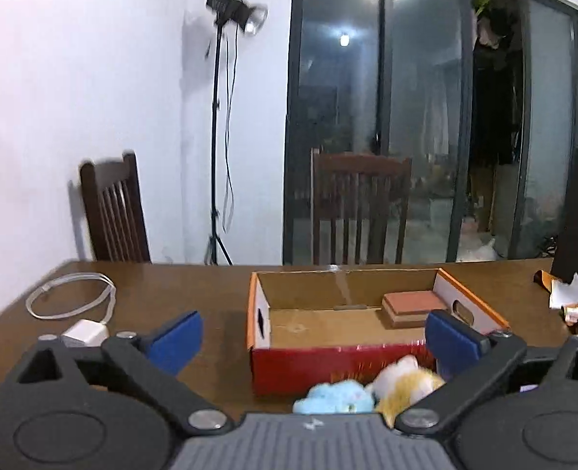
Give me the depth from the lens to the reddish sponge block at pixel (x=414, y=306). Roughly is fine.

55 cm from the camera.

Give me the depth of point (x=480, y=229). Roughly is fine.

276 cm from the camera.

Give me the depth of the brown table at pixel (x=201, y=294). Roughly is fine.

65 cm from the camera.

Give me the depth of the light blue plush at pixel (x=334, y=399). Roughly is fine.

34 cm from the camera.

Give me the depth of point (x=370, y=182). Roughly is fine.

145 cm from the camera.

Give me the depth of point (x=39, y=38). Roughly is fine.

55 cm from the camera.

